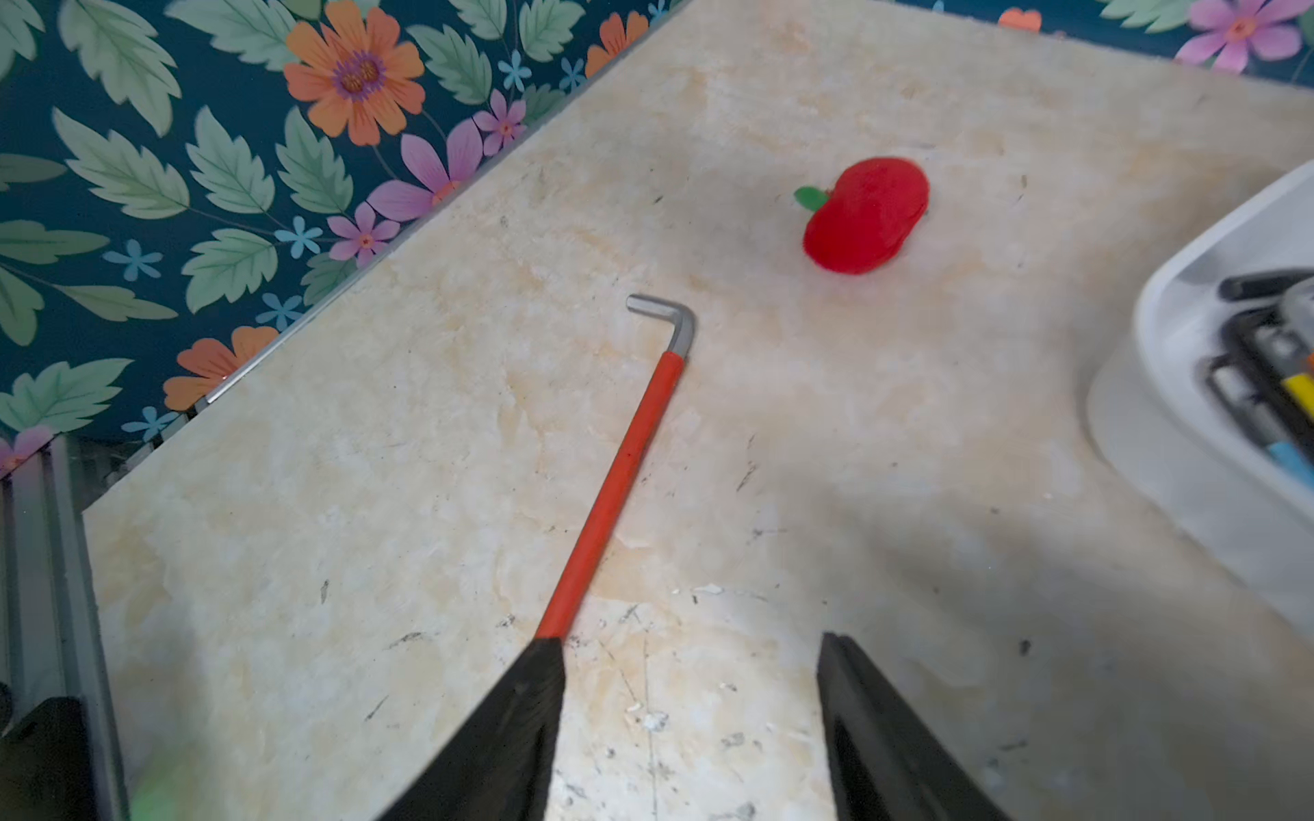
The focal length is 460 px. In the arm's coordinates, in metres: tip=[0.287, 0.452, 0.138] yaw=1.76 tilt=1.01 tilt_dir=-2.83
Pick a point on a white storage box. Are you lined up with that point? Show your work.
White storage box: pixel (1170, 440)
Spot straight below the gripper: (728, 680)
Gap right in the image ≈ 0.167 m
Gap up in the image ≈ 0.069 m
Image right, in the arm's axes = (cos(yaw), sin(yaw)) = (cos(1.76), sin(1.76)) = (-0.188, 0.982)
Image up, in the arm's axes = (-sin(yaw), cos(yaw)) = (-0.982, -0.188)
Move = gap right × image right + gap up × image up = 0.167 × (-0.188, 0.982) + 0.069 × (-0.982, -0.188) = (-0.099, 0.151) m
Target = tip + move = (0.287, 0.452) + (-0.099, 0.151) = (0.188, 0.603) m
Length of the move = √((-0.099)² + 0.151²) = 0.181 m
Lined up (within 0.02 m)? 0.181 ≥ 0.02, so no
